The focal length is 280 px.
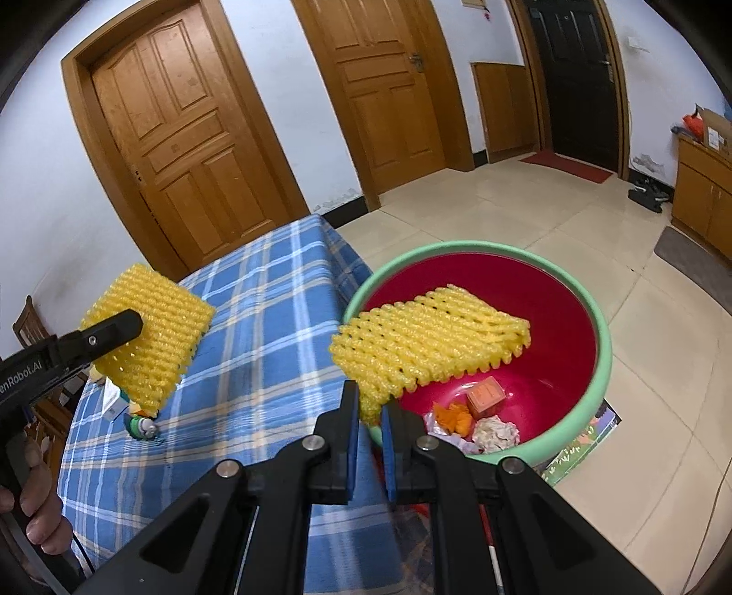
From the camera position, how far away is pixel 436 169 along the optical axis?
2.010 metres

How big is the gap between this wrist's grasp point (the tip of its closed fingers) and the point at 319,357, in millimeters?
92

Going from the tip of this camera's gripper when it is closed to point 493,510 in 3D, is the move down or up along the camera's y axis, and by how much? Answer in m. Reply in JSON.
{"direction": "down", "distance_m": 0.017}

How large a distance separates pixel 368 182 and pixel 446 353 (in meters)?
1.757

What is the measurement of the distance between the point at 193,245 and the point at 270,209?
1.881 ft

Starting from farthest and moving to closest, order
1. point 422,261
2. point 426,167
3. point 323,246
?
1. point 426,167
2. point 323,246
3. point 422,261

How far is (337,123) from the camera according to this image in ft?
4.353

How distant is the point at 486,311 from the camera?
0.123 meters

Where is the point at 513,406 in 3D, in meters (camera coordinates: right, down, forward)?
(0.226, 0.136, 0.376)

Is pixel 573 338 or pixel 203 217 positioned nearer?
pixel 573 338

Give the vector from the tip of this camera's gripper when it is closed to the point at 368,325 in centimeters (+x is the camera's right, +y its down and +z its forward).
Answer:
(0.0, -3.3, 0.7)

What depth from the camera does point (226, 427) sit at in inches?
7.50

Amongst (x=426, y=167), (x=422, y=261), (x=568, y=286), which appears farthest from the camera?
(x=426, y=167)

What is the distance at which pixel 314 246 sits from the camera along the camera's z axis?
34.1 centimetres

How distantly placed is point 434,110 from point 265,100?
1311 millimetres

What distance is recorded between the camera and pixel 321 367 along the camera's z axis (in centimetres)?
20.6

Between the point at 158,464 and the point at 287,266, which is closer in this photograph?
the point at 158,464

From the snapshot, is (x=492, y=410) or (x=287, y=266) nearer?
(x=287, y=266)

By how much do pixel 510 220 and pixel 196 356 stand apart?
1476 mm

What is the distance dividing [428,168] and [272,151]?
4.137 ft

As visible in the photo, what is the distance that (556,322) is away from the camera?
25.3 cm

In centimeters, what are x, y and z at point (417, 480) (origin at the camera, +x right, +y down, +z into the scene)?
(1.4, 4.5, 6.8)

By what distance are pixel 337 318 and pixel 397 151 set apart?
199.2 centimetres

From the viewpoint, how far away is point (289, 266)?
33.0 cm

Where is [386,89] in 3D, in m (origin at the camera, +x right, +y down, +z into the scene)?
(0.137, -1.587, 1.470)

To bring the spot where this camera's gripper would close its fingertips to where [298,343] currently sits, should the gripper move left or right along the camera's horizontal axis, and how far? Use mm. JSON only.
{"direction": "left", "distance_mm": 59}

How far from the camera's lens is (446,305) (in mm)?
132
